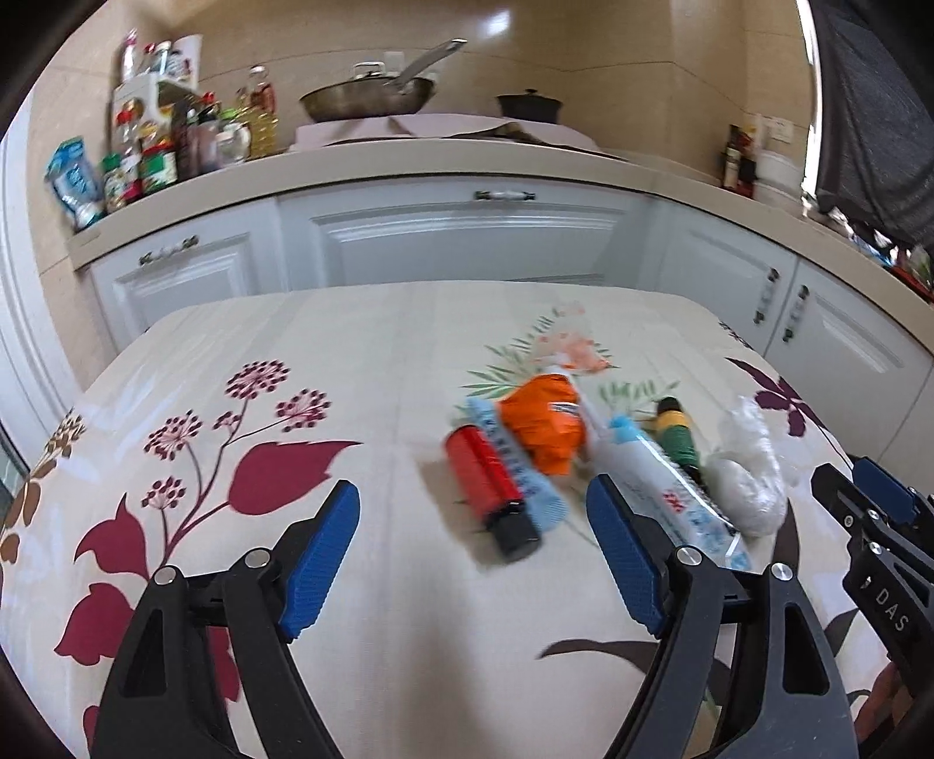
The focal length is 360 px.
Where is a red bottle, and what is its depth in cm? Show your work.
Position in the image: (488, 486)
Opposite edges: (469, 505), (512, 480)
Size in the image = sqrt((512 - 469)^2 + (505 - 480)^2) = 50 px
Actual size: about 2.3 cm
Depth = focal length * actual size / size in the image = 360 * 2.3 / 50 = 16.6 cm
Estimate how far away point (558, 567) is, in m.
0.147
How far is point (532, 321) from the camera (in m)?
0.335
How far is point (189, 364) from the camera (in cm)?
26.8
